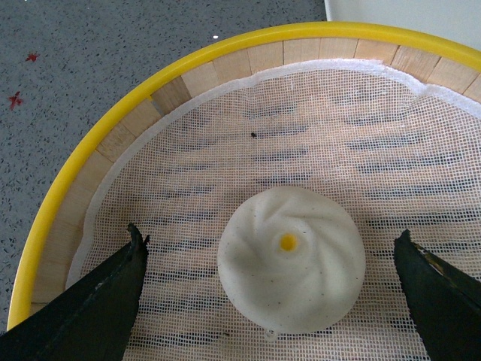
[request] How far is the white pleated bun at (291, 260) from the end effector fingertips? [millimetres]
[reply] 10 mm.
